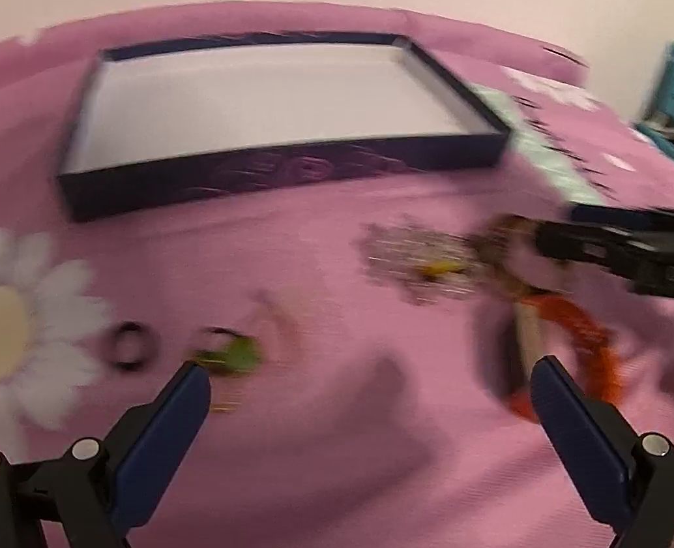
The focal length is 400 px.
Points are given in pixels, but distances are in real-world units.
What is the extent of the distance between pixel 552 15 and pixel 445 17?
196mm

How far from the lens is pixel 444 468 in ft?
0.449

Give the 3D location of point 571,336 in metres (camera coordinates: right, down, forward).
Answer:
(0.122, 0.035, 0.183)

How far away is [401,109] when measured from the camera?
0.305 metres

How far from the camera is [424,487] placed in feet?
0.431

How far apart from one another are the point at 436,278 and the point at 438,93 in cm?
21.3

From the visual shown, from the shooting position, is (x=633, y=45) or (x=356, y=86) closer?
(x=356, y=86)

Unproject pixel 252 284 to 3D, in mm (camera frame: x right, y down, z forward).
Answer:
(-39, 5, 181)

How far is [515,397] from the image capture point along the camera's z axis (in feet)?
0.514

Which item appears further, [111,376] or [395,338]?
[395,338]

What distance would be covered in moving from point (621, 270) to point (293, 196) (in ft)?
0.564

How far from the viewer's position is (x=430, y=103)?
323 mm

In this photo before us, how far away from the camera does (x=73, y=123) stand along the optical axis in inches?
7.83

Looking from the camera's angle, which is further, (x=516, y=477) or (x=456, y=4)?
(x=456, y=4)

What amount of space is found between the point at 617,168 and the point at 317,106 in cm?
30.1

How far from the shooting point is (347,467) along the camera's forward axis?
13.4 centimetres

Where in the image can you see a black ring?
(130,344)

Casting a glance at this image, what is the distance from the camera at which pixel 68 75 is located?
0.886 ft
